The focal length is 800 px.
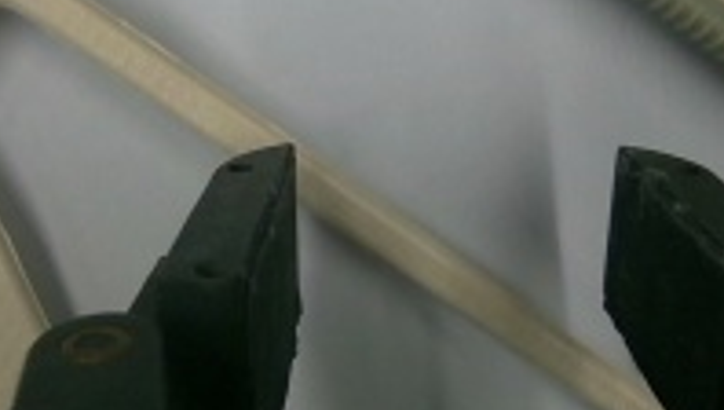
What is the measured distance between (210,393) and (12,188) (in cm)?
6.2

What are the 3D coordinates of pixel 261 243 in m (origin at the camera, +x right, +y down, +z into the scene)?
(-0.009, 0.004, 0.075)

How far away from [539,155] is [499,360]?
0.102 ft

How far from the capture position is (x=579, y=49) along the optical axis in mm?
116

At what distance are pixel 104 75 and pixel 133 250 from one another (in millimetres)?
26

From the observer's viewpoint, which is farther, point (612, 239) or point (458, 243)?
point (458, 243)

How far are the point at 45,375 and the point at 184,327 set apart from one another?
0.011 meters

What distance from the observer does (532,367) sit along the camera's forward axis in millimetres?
119

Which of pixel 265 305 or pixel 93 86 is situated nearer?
pixel 265 305

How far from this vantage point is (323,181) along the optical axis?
0.116 m

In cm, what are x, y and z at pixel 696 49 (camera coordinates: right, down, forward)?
(5.0, -2.3, 11.5)

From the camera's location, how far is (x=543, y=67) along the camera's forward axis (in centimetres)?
11.6

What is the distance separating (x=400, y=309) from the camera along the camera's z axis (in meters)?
0.119

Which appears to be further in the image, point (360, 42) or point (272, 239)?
point (360, 42)

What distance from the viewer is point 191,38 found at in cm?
11.5

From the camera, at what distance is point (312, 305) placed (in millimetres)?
119

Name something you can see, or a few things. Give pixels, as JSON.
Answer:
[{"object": "wooden hanger", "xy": [462, 280]}]

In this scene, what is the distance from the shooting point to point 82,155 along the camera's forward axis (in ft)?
0.382
